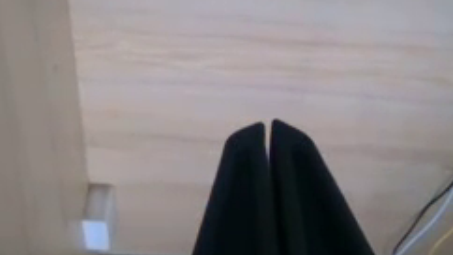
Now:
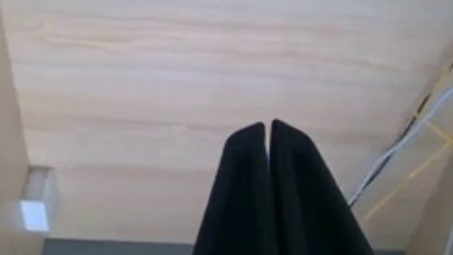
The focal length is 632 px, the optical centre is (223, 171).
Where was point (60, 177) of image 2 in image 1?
[120, 194]
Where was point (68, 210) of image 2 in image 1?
[126, 228]
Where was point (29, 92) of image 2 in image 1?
[94, 110]
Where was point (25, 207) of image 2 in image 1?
[86, 226]
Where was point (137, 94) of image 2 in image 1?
[206, 112]
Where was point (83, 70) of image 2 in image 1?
[152, 88]
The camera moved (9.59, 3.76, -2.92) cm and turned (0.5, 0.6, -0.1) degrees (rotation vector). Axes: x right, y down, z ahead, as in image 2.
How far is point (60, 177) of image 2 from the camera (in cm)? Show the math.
Match in image 1: (120, 194)
Lens distortion: small
Corrected for the turn = (120, 194) rotated by (-0.5, -0.6, 0.1) degrees = (113, 199)
Shift in x = 113 - 60 = 53 px
Pixels from centre = 113 - 223 = -110 px
Depth = (focal length * move right - pixels from centre * move ahead) / shift = (632 * 9.59 - (-110) * (-2.92)) / 53 = (6060.88 - 321.2) / 53 = 5739.68 / 53 = 108.3 cm
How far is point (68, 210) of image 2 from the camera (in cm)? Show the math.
Match in image 1: (126, 228)
Lens distortion: small
Corrected for the turn = (126, 228) rotated by (-0.5, -0.6, 0.1) degrees = (119, 233)
Shift in x = 119 - 68 = 51 px
Pixels from centre = 119 - 223 = -104 px
Depth = (focal length * move right - pixels from centre * move ahead) / shift = (632 * 9.59 - (-104) * (-2.92)) / 51 = (6060.88 - 303.68) / 51 = 5757.2 / 51 = 112.9 cm
